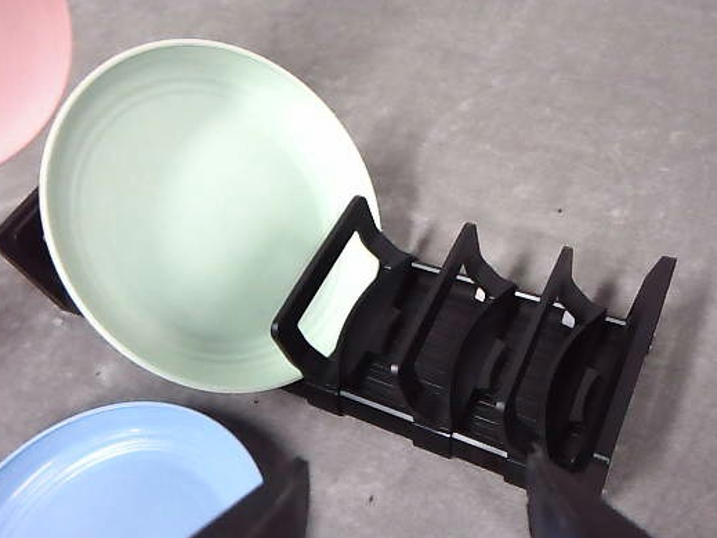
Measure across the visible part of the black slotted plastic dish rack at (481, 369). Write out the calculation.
True span ≈ 18.3 cm
Opposite edges: (299, 277), (634, 383)
Span in the image = √((634 − 299)² + (383 − 277)²) = 351 px
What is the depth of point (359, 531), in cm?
34.5
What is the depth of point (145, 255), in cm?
34.3
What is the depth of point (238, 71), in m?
0.37
